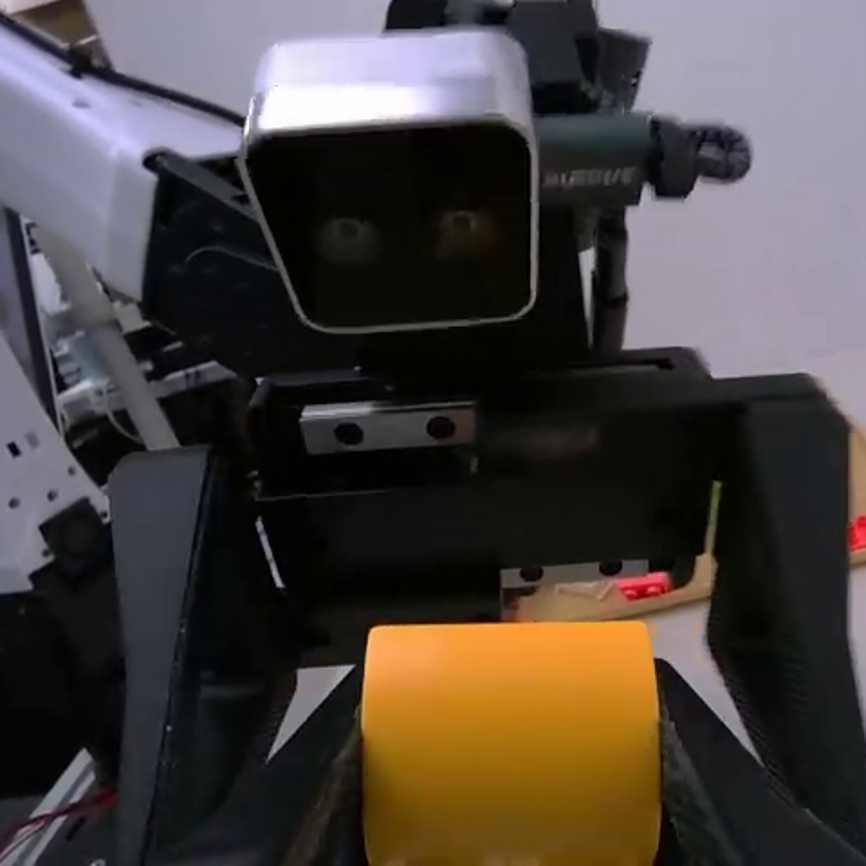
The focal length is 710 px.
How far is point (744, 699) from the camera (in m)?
0.133
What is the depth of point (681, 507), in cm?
15.2
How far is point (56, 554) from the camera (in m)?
0.365
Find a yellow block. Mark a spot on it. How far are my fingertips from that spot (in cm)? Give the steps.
Where the fingertips would meet: at (516, 700), depth: about 9.5 cm
Yellow block: at (511, 735), depth: about 7.4 cm
Ahead = object depth - fingertip depth = 7.4 - 9.5 = -2.1 cm
Right of the fingertips: about -0.1 cm
Down from the fingertips: about -0.4 cm
Straight-line distance = sqrt(ahead^2 + right^2 + down^2) = sqrt((-2.1)^2 + (-0.1)^2 + (-0.4)^2) = 2.1 cm
